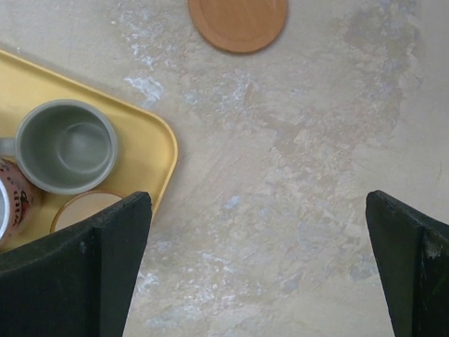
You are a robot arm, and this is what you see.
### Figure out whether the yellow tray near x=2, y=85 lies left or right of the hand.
The yellow tray? left.

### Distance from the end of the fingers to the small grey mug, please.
I estimate 21.3 centimeters.

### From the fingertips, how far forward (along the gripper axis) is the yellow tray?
14.6 centimeters ahead.

